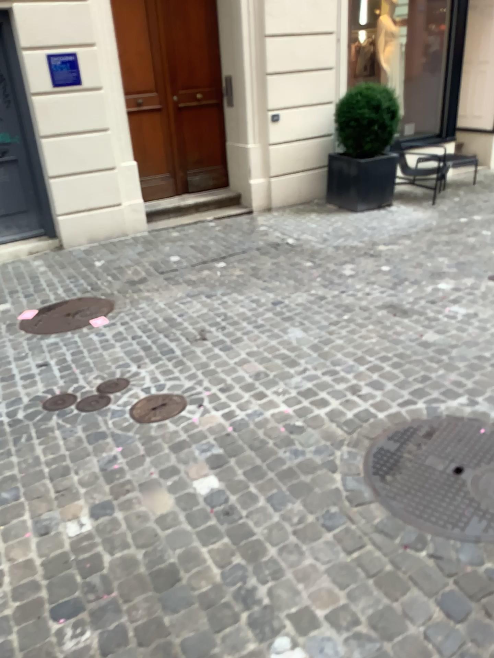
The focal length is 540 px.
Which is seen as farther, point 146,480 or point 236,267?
point 236,267

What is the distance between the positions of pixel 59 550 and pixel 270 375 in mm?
1390

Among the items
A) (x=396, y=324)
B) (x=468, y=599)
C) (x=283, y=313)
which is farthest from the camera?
(x=283, y=313)

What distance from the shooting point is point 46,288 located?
15.6 feet

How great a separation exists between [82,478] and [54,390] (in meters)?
0.89

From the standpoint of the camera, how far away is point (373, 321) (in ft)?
11.3

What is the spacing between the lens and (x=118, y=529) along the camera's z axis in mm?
1988

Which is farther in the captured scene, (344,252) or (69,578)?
(344,252)

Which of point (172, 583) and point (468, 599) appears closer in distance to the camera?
point (468, 599)

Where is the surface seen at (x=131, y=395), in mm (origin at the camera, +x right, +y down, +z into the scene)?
(-621, 401, 2910)

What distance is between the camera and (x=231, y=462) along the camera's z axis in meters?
2.29

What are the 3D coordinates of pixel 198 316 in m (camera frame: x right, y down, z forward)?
(-0.34, -0.04, 3.83)

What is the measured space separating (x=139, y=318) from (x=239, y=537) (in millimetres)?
2305

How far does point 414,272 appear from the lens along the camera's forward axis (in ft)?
13.9

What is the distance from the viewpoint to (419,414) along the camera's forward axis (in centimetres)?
245

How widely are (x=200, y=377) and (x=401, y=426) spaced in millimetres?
1139

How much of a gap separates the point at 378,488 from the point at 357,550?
31cm

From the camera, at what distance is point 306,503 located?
2008 mm

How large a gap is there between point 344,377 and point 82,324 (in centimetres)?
209

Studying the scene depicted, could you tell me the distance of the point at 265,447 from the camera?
7.73 feet

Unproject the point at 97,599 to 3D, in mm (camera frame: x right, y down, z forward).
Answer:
(-476, 892, 1728)

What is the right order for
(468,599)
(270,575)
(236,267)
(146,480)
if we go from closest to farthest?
1. (468,599)
2. (270,575)
3. (146,480)
4. (236,267)

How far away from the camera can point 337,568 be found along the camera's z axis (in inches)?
68.0
